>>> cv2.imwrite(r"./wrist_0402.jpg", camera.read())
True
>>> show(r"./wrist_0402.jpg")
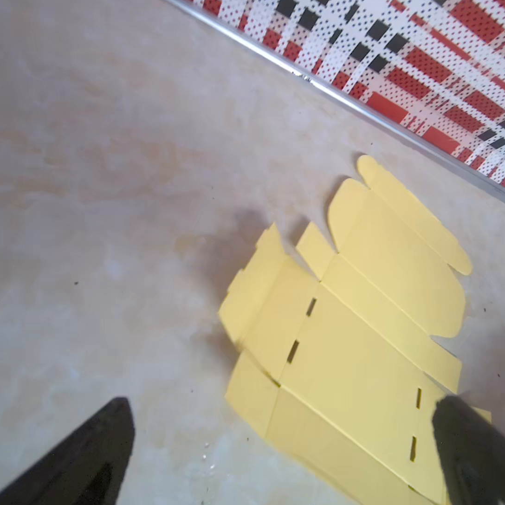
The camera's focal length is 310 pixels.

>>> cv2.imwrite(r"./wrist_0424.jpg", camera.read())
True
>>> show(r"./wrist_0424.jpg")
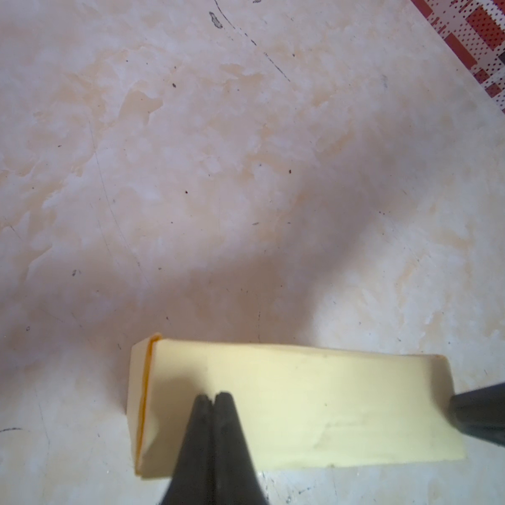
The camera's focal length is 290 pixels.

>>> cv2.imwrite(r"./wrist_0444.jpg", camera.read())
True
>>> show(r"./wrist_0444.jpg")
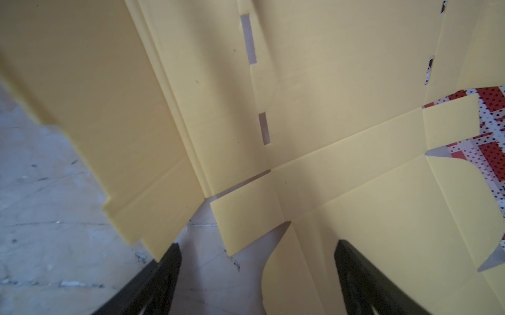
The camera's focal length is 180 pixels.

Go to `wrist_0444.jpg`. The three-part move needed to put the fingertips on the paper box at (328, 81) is 0.048 metres to the right, 0.075 metres up and 0.059 metres forward.
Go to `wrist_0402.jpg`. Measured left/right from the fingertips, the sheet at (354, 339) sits 0.071 metres to the right.
